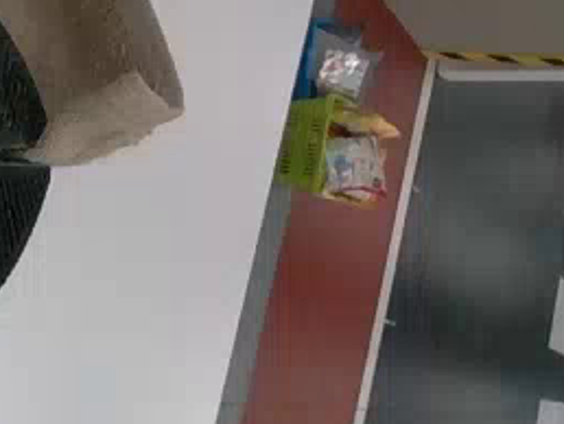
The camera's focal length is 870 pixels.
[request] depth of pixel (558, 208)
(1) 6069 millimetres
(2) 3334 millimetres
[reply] (1) 6069 millimetres
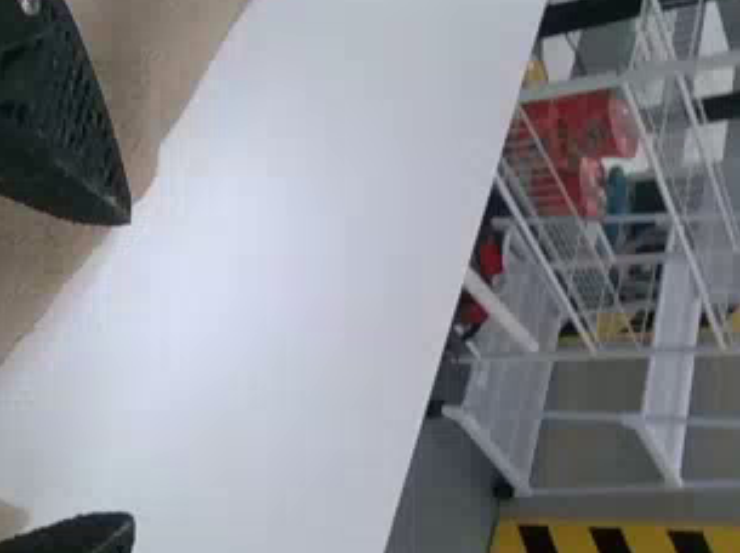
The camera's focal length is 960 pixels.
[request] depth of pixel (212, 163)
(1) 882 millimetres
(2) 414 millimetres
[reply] (2) 414 millimetres
